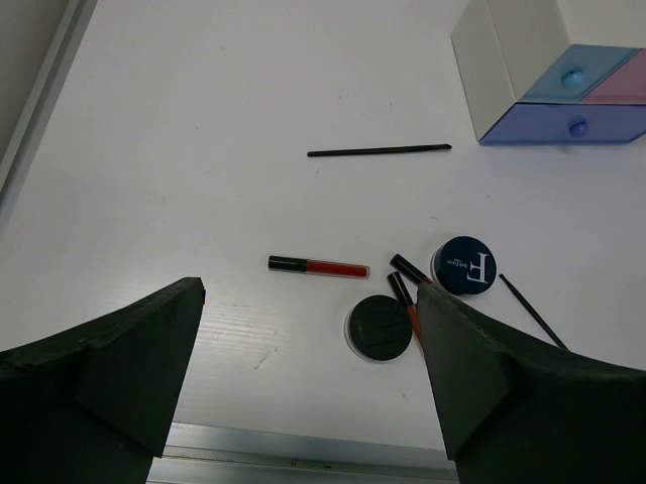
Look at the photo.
Prompt: My fingers vs the plain round compact: how far apart, left to right?
Options: 2.3 inches to the right | 2.3 inches to the left
Response: 2.3 inches to the right

Prompt: How far is it, along the gripper's heading, from the fingertips to the lip gloss tube?
Options: 17.3 inches | 10.4 inches | 6.2 inches | 29.0 inches
Response: 6.2 inches

Prompt: Ignoring left-right and up-down, how far ahead of the fingers along the approach axis is the plain round compact?
Options: 0.9 inches | 1.9 inches | 7.5 inches | 3.8 inches
Response: 3.8 inches

